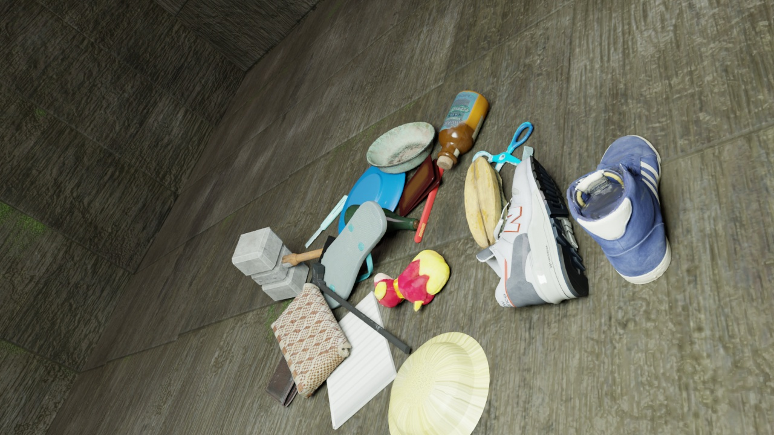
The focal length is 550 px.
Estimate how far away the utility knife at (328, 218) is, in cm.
134.0
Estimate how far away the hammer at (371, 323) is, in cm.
98.1
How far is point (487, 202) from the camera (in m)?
0.866
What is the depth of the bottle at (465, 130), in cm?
105.4
